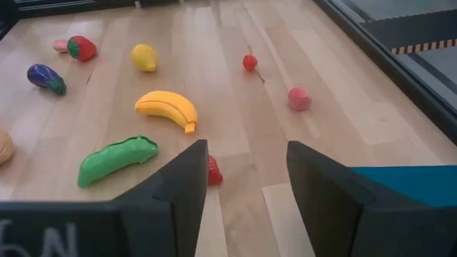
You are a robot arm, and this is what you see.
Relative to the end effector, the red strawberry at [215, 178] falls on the left.
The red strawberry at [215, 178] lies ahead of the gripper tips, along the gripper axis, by 13.9 cm.
